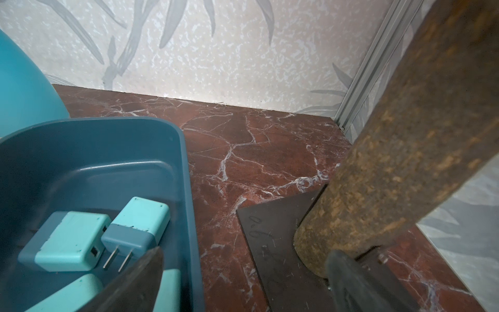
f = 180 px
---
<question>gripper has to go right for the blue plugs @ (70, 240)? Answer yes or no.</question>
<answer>No.</answer>
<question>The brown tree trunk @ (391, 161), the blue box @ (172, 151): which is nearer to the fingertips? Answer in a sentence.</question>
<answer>Pretty sure it's the brown tree trunk.</answer>
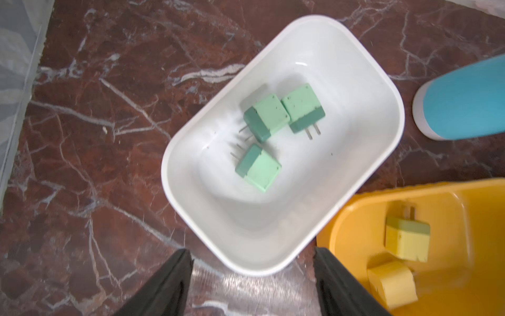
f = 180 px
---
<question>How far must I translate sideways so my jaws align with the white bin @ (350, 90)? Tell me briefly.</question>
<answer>12.7cm to the right, approximately.</answer>
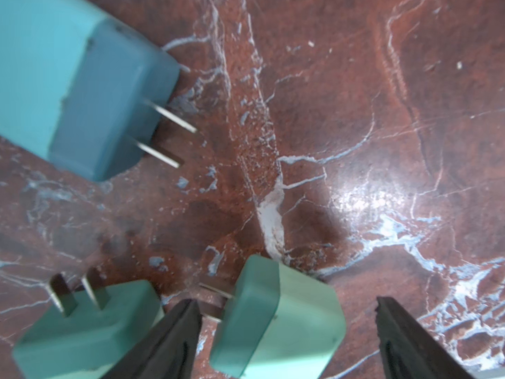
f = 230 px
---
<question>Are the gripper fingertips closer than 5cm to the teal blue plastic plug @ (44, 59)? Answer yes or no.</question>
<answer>No.</answer>
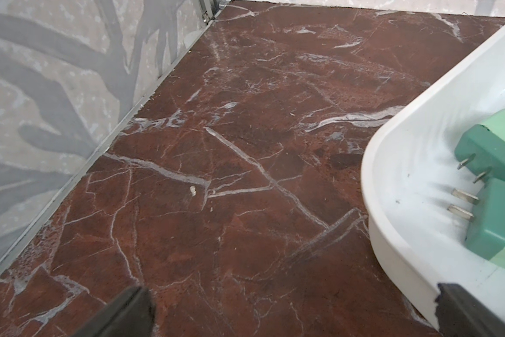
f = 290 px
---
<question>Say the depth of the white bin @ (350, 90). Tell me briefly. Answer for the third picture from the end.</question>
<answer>Somewhere near 22.7cm.</answer>
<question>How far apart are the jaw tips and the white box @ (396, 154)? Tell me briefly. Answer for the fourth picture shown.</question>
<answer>About 12.1cm from the white box @ (396, 154).</answer>
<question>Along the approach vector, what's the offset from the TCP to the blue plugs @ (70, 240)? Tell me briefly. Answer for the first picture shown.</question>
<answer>About 3.6cm.</answer>
